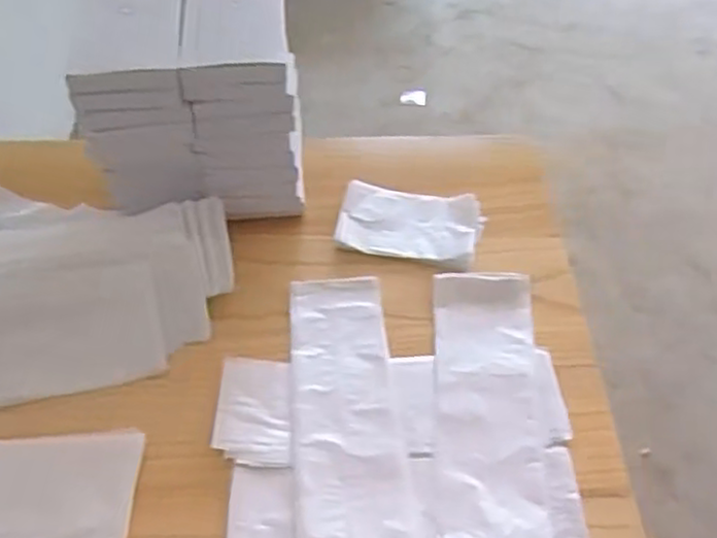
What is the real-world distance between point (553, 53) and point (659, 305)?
0.642m

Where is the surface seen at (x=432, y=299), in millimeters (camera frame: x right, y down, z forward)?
(64, 26, 645)

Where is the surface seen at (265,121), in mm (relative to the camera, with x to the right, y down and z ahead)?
(-78, -125, 624)

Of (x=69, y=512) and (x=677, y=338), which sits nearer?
(x=69, y=512)

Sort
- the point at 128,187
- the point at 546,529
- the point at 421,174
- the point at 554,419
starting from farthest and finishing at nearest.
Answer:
the point at 421,174
the point at 128,187
the point at 554,419
the point at 546,529

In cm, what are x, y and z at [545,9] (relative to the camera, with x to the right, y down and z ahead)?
(43.2, -59.9, 165.8)

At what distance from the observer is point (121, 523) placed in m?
0.536

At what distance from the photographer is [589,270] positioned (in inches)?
49.37

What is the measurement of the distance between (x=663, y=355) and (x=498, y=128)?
0.530 m

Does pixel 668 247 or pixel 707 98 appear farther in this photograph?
pixel 707 98

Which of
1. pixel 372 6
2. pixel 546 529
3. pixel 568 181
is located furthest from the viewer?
pixel 372 6

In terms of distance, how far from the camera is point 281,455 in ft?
1.825

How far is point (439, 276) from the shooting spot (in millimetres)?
658

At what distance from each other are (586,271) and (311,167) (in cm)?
67.7

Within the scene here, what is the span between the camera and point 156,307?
2.022 ft

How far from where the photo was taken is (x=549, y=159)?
1354mm

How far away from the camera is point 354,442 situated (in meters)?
0.564

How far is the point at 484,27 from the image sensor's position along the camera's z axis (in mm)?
1631

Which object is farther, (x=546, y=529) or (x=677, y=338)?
(x=677, y=338)

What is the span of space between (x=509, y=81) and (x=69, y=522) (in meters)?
1.237

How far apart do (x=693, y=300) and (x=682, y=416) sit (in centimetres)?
20.1

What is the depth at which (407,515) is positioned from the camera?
0.533m

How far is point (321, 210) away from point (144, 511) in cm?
30.9
